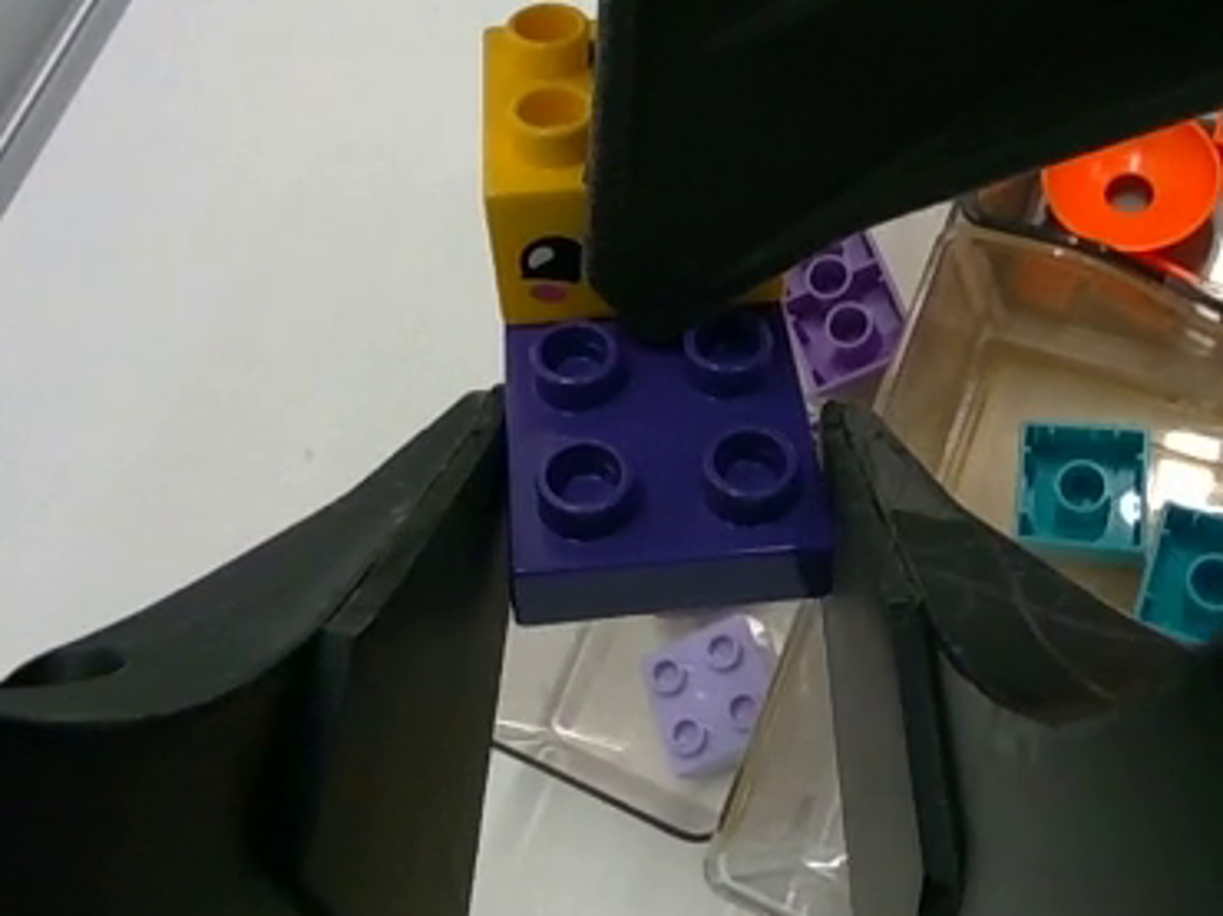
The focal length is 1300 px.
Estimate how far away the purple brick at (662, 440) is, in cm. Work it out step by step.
Real size ≈ 2.8 cm
Edges: (654, 345), (676, 608)
Apparent size = √((676 - 654)² + (608 - 345)²) = 264 px
Depth = focal length × real size / apparent size = 1300 × 2.8 / 264 = 13.8 cm
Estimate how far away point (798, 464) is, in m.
0.126
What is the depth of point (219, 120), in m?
0.488
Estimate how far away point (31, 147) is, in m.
0.519
